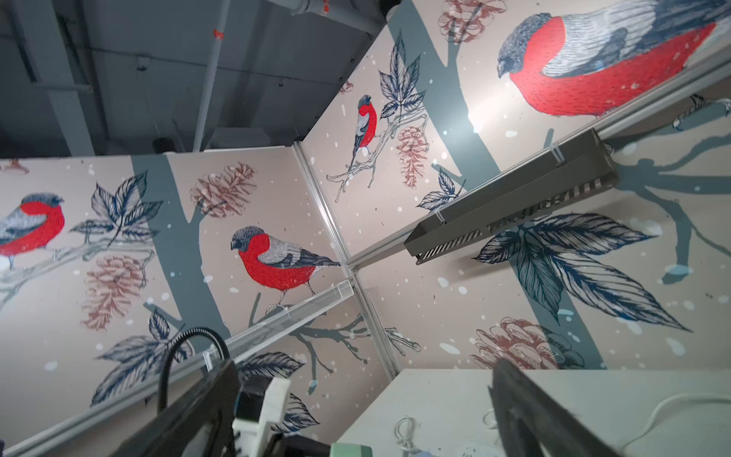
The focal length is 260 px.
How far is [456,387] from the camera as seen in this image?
2.257 feet

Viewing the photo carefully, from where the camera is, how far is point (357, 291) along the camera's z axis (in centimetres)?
101.5

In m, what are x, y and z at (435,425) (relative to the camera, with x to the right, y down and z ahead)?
(0.164, 0.436, 0.592)

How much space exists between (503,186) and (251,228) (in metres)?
0.752

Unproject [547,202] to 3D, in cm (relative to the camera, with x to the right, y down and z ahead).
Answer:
(32.3, -3.6, 45.4)

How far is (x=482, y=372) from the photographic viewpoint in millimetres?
691

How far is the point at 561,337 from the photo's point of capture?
1.927 ft

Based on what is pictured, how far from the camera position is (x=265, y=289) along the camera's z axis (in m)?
0.822

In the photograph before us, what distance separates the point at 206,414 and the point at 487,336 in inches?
30.79

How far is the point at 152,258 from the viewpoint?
2.209 ft

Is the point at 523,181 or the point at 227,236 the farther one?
the point at 227,236

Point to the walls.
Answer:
[415, 300]

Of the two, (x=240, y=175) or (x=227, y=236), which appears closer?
(x=227, y=236)

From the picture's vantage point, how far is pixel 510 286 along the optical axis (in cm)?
64.7

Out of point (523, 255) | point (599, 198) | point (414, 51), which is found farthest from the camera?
point (414, 51)

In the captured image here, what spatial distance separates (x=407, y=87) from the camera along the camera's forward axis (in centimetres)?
73.2

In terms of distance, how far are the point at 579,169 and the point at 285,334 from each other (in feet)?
2.500

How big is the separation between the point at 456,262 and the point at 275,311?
575mm
